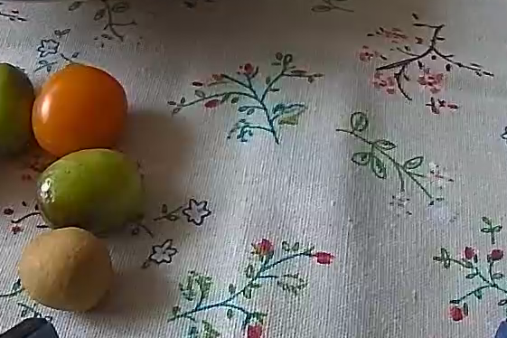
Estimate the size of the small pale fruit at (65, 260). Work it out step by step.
True size ≈ 2.4 cm
Endpoints: (65, 228), (65, 310)
Size in pixels = 310 − 228 = 82 px
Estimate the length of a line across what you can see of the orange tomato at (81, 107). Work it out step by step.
True size ≈ 3.3 cm
Endpoints: (32, 116), (125, 99)
Size in pixels = √((125 − 32)² + (116 − 99)²) = 95 px
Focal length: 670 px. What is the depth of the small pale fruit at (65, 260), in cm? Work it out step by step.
Distance = focal length × true size ÷ size in pixels = 670 × 2.4 ÷ 82 = 19.6 cm
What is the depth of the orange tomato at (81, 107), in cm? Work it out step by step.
Distance = focal length × true size ÷ size in pixels = 670 × 3.3 ÷ 95 = 23.3 cm
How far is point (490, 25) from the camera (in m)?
0.293
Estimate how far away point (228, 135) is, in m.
0.241
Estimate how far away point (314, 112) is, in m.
0.247
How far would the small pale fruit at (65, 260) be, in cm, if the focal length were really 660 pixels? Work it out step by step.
Distance = focal length × true size ÷ size in pixels = 660 × 2.4 ÷ 82 = 19.3 cm
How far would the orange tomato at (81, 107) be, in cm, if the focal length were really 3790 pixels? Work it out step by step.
Distance = focal length × true size ÷ size in pixels = 3790 × 3.3 ÷ 95 = 131.7 cm
